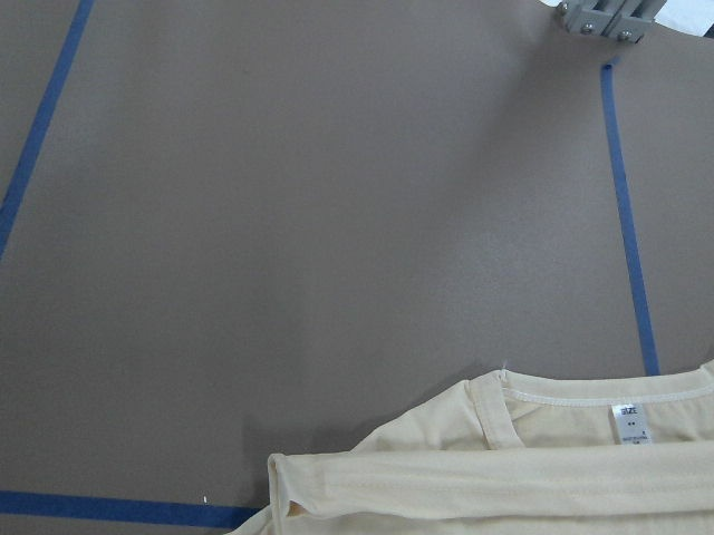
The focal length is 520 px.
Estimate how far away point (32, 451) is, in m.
0.26
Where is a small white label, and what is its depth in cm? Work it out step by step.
Pixel: (630, 418)
Edges: (626, 404), (636, 443)
Span in pixels = √((636 - 626)² + (443 - 404)²) = 40 px
True span ≈ 2.2 cm
Depth = focal length · true span / span in pixels = 520 · 2.2 / 40 = 28.6 cm
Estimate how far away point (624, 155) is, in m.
0.39
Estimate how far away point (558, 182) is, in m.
0.37
